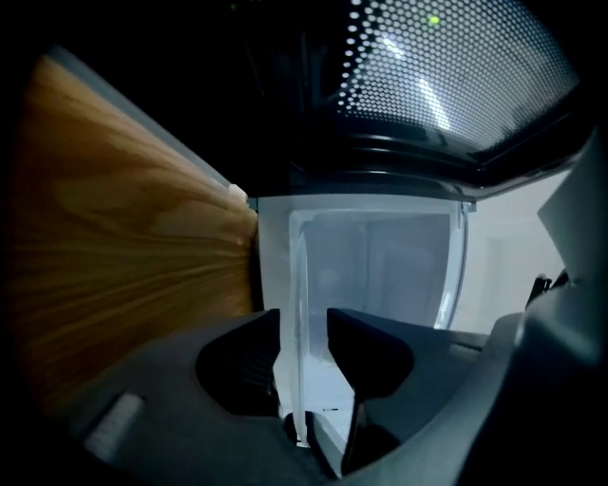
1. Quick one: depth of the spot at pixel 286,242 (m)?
~0.120 m
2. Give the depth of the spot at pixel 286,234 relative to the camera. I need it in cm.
~11.9 cm
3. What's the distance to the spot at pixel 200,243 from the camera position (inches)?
~2.9 in
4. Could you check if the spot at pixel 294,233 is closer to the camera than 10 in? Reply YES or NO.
YES
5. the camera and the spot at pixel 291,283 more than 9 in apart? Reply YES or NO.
NO
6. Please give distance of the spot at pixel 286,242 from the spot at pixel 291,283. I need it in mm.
~37 mm
